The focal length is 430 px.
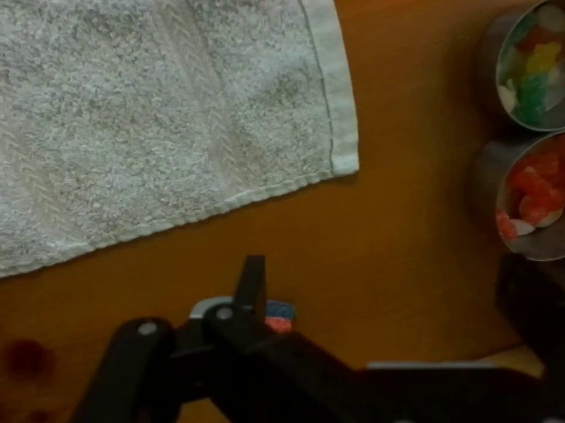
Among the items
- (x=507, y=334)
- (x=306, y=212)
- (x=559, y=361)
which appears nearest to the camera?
(x=559, y=361)

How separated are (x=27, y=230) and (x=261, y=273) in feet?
0.484

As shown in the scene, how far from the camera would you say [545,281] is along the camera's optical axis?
0.128 meters

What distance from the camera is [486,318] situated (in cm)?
27.5

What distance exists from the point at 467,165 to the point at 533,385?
183 mm

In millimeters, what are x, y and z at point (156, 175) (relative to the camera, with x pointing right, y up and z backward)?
(-63, 18, -221)

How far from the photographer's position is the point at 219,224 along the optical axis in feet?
0.777

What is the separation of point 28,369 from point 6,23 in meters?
0.186

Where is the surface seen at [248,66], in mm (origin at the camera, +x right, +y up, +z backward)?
(-16, 70, -209)

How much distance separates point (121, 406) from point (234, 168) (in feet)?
0.500

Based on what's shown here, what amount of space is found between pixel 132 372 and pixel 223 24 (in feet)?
0.539

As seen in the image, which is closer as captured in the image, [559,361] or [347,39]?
[559,361]

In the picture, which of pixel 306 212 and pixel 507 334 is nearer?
pixel 306 212

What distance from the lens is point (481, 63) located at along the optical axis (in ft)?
0.702

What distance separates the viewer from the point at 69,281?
0.240 m

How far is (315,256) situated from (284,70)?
0.340 ft

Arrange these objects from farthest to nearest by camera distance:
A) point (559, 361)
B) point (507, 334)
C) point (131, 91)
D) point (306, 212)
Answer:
1. point (507, 334)
2. point (306, 212)
3. point (131, 91)
4. point (559, 361)

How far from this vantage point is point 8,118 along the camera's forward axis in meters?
0.206

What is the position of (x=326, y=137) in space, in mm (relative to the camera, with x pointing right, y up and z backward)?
(23, 39, -224)

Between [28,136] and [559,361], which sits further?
[28,136]

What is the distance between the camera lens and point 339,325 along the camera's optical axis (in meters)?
0.266

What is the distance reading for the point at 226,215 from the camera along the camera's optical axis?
236 millimetres

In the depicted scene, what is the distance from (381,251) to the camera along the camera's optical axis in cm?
25.2
